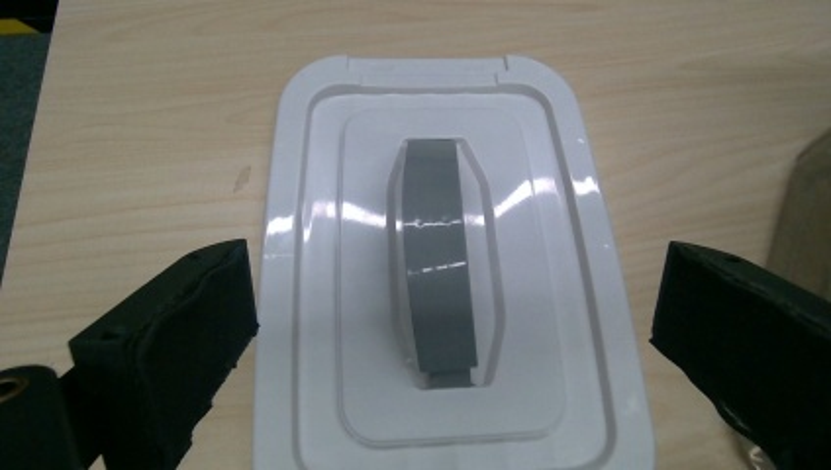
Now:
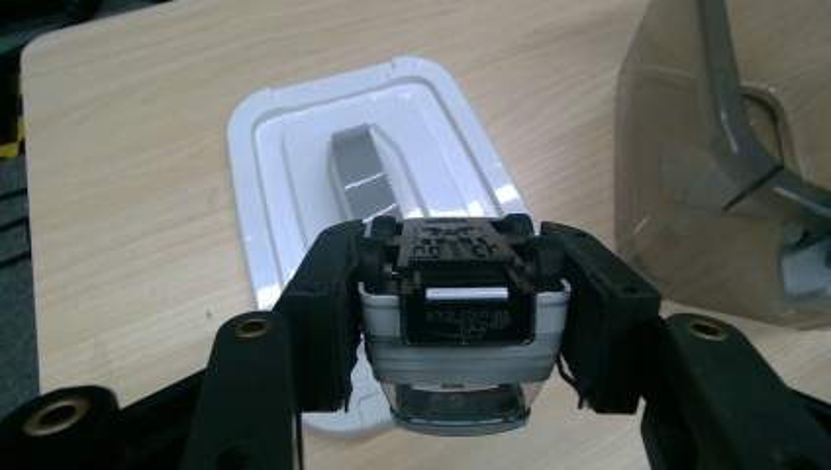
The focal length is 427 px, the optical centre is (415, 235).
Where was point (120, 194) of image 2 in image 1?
[137, 144]
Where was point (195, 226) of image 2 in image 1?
[212, 211]
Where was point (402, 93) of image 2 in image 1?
[508, 105]
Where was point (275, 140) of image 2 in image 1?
[335, 126]
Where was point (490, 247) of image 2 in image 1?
out of view
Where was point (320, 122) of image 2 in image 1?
[396, 117]
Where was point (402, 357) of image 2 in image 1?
moved
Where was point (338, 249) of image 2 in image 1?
on the gripper
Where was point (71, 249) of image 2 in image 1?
[64, 199]
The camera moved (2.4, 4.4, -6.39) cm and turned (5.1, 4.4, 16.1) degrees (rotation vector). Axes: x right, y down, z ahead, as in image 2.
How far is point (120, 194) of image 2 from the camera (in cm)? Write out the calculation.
In image 1: (137, 144)
Lens distortion: small
Without the rotation = (137, 144) rotated by (-5.1, -4.4, -16.1) degrees = (80, 267)
Shift in y = 267 − 194 = 73 px
Pixels from centre = 267 − 235 = 32 px
Depth = (focal length × move down − pixels from centre × move ahead) ÷ shift = (427 × 4.4 − 32 × (-6.39)) ÷ 73 = (1878.8 − (-204.48)) ÷ 73 = 2083.28 ÷ 73 = 28.5 cm
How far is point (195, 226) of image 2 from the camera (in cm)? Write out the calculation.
In image 1: (212, 211)
Lens distortion: small
Without the rotation = (212, 211) rotated by (-5.1, -4.4, -16.1) degrees = (176, 313)
Shift in y = 313 − 226 = 87 px
Pixels from centre = 313 − 235 = 78 px
Depth = (focal length × move down − pixels from centre × move ahead) ÷ shift = (427 × 4.4 − 78 × (-6.39)) ÷ 87 = (1878.8 − (-498.42)) ÷ 87 = 2377.22 ÷ 87 = 27.3 cm
